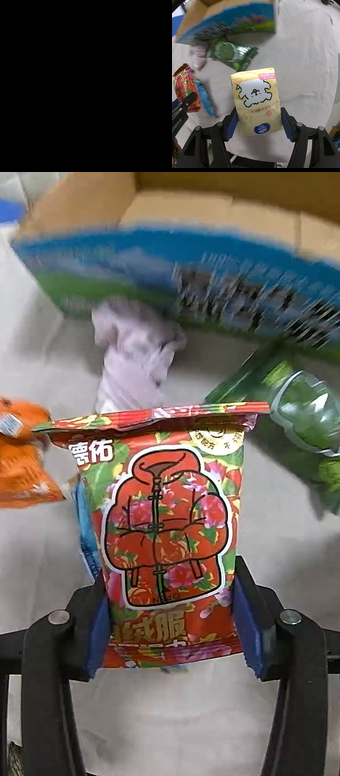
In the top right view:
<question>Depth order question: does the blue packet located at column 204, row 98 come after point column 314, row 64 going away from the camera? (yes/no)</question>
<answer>yes</answer>
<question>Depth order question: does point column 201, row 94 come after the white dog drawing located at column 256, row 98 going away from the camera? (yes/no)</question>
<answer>yes</answer>
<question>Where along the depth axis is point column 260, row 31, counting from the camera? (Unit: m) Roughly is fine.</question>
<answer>Approximately 0.17 meters.</answer>
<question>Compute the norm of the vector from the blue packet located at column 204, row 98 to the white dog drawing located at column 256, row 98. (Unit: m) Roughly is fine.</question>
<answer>roughly 0.20 meters</answer>
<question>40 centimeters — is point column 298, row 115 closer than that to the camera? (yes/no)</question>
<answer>yes</answer>
